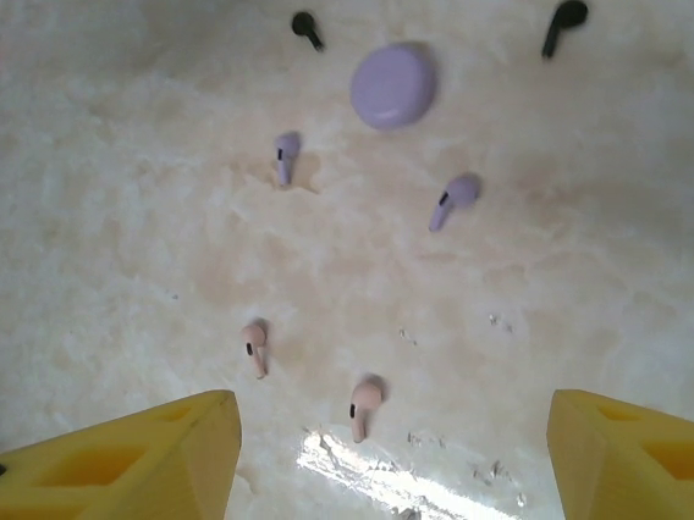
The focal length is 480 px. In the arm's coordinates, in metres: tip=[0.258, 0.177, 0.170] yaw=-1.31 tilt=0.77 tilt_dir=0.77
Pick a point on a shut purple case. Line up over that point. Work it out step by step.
Shut purple case: pixel (394, 84)
Where the gripper would land: (532, 362)
Gap right in the image ≈ -0.062 m
Gap up in the image ≈ 0.152 m
Image right, in the arm's axes = (cos(yaw), sin(yaw)) = (cos(-1.31), sin(-1.31)) = (0.258, -0.966)
Image up, in the arm's axes = (-sin(yaw), cos(yaw)) = (0.966, 0.258)
Move = gap right · image right + gap up · image up = -0.062 · (0.258, -0.966) + 0.152 · (0.966, 0.258) = (0.131, 0.099) m
Goal = tip + move = (0.258, 0.177) + (0.131, 0.099) = (0.389, 0.276) m
Length of the move = √(0.131² + 0.099²) = 0.164 m
Lined up already (within 0.02 m)? 0.164 ≥ 0.02, so no
